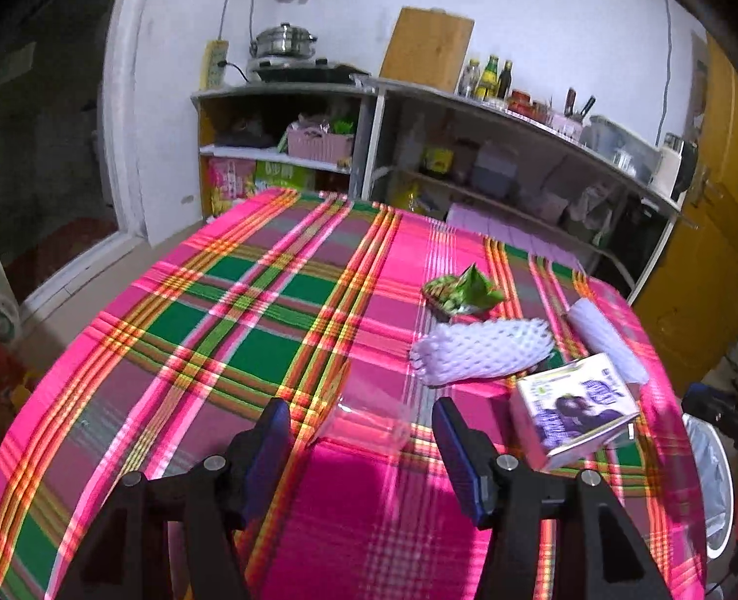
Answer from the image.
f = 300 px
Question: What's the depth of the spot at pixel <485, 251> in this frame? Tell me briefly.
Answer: About 35.7 centimeters.

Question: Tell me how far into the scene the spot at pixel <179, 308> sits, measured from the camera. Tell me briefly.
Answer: I'd say 19.7 centimeters.

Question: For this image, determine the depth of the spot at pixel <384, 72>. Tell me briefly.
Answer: 97.0 centimeters from the camera.

